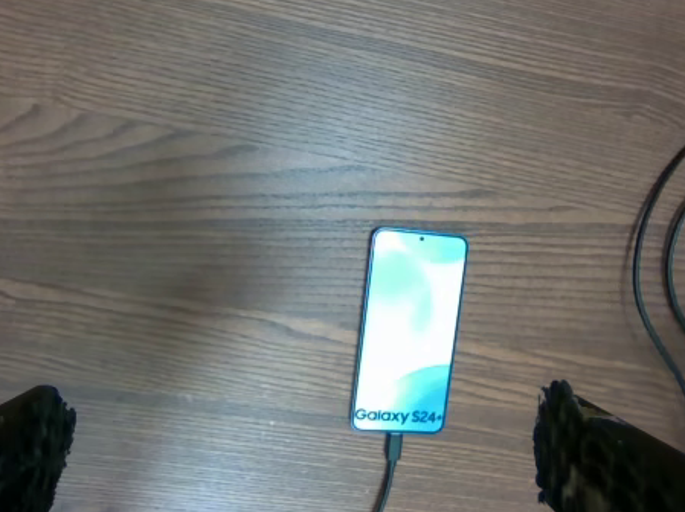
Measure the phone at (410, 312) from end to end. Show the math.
Actual size ≈ 15.7 cm
Edge pixels: (396, 431), (421, 231)
Size in the image = √((421 - 396)² + (431 - 231)²) = 202 px
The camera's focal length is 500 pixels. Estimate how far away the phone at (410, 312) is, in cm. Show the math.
Distance = focal length · actual size / size in the image = 500 · 15.7 / 202 = 38.9 cm
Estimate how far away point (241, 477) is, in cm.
38.1
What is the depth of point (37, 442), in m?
0.086
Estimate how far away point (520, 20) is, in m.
0.376
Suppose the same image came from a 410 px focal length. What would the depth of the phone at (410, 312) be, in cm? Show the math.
Distance = focal length · actual size / size in the image = 410 · 15.7 / 202 = 31.9 cm
